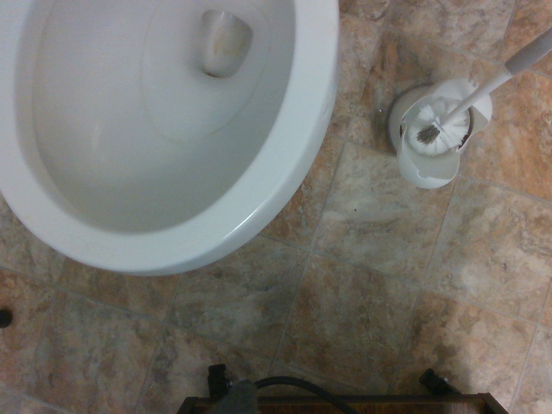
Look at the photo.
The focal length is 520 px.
[request] How far from the camera would you say the drain at 226,39 is?
[reply] roughly 78.8cm
[request] Is the point at 343,204 or is the point at 47,237 the farther one from the camera?
[reply] the point at 343,204
[request] Range to the brush holder at 431,139?
[reply] roughly 76.2cm
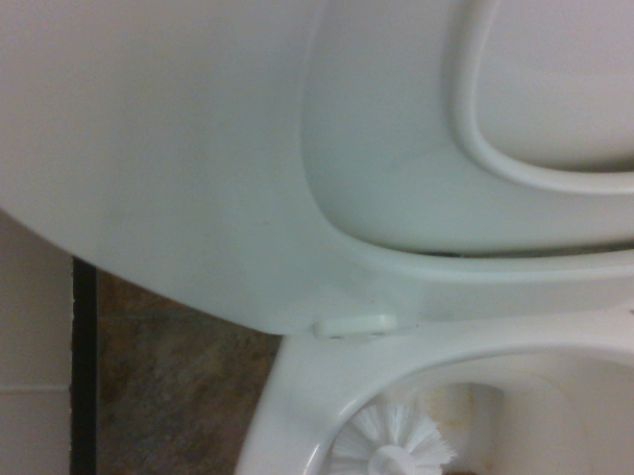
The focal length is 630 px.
[request] How far from the camera would you say the point at 119,367 is?
[reply] roughly 63.1cm
[request] Is the point at 224,357 or is the point at 276,414 the farther one from the camera?
[reply] the point at 224,357
[request] Range to the point at 443,344?
[reply] roughly 30.1cm
